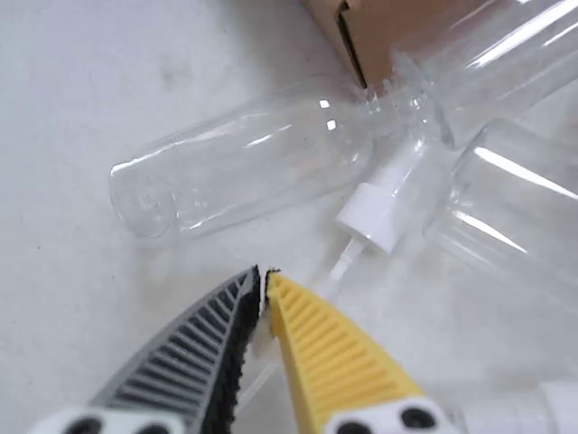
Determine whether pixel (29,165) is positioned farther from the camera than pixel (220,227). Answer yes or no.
yes
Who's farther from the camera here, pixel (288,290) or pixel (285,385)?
pixel (285,385)
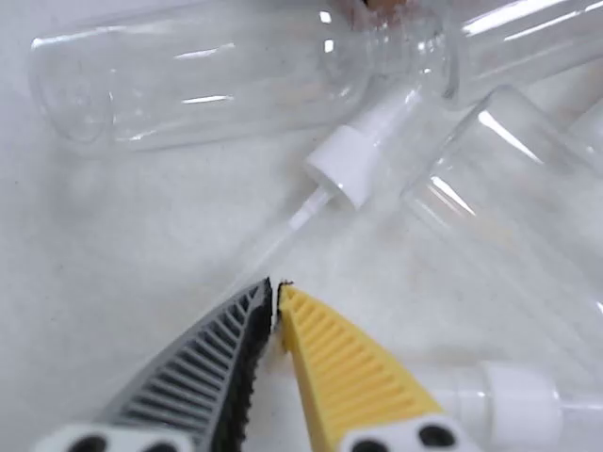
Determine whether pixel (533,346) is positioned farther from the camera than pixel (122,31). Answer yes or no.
no
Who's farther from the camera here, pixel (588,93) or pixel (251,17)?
pixel (251,17)
